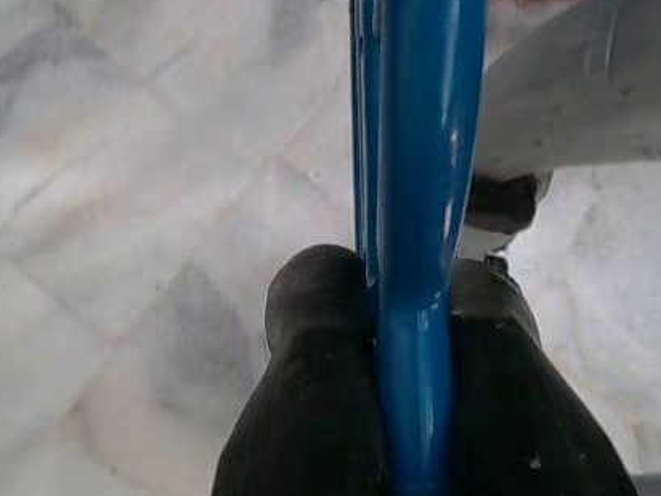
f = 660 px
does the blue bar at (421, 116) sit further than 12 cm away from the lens no
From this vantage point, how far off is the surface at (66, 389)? 76.6 cm
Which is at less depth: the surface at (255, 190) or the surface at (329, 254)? the surface at (329, 254)
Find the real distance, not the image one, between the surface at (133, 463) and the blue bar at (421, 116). 78.4 cm
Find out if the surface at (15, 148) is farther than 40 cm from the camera yes
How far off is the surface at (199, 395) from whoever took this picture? 78.3 cm
